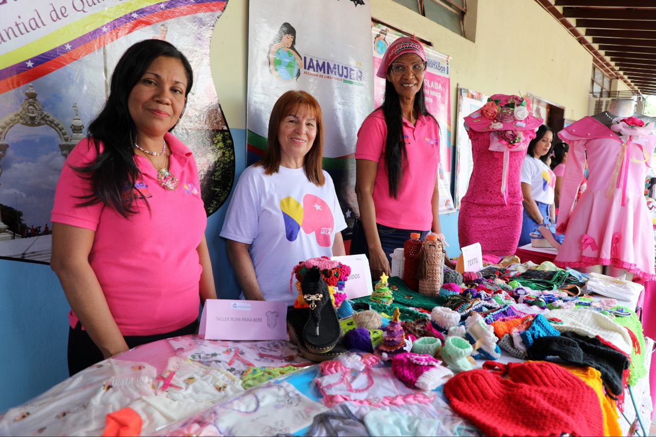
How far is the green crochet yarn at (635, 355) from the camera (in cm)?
149.3
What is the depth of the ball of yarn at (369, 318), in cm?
125.6
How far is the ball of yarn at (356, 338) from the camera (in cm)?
115.5
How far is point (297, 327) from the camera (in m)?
1.13
